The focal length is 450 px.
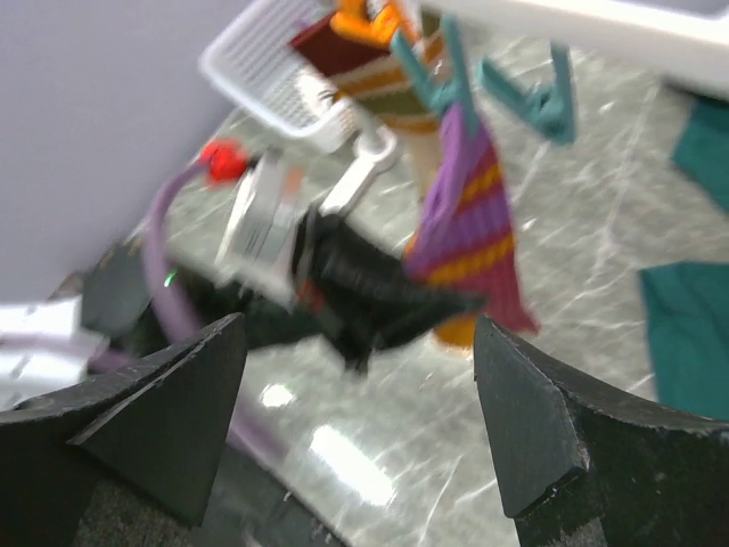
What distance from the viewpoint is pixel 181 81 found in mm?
696

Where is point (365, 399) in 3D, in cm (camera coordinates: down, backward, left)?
(15.1, -52.6, 0.9)

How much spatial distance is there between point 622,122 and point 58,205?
785mm

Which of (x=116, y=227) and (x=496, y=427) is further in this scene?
(x=116, y=227)

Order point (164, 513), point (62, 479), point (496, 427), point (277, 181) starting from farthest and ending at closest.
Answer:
point (277, 181) > point (496, 427) > point (164, 513) > point (62, 479)

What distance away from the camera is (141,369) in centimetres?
9.6

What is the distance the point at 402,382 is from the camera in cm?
52.2

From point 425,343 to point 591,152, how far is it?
0.321m

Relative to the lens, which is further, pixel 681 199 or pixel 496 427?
pixel 681 199

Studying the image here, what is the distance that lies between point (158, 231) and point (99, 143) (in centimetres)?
51.6

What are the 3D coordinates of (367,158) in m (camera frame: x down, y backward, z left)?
(-0.155, -0.621, 0.008)

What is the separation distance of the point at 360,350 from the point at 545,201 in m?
0.369

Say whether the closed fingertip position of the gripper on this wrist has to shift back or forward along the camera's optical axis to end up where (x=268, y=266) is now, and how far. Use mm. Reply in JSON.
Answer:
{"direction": "forward", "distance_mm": 83}

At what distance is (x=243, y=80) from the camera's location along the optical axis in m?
0.705

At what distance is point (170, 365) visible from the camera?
0.320 feet

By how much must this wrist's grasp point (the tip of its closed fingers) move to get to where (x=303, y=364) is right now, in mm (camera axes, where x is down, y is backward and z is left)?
(98, -413, 82)

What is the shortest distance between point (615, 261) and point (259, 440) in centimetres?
47.0

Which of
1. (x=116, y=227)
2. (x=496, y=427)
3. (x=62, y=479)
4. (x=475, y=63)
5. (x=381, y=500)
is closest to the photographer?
(x=62, y=479)

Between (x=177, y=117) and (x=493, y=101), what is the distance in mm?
495

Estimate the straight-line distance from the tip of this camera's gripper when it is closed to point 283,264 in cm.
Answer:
10.1

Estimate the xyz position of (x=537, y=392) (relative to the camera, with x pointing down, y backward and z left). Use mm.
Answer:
(24, -88, -32)

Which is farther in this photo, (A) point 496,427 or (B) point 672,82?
(B) point 672,82

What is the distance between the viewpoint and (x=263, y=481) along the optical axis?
520mm

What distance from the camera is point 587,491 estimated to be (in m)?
0.068

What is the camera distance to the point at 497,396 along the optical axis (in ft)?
0.383

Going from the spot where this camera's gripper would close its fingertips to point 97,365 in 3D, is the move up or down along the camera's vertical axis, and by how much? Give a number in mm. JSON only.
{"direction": "down", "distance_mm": 45}

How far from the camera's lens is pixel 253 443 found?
541 millimetres
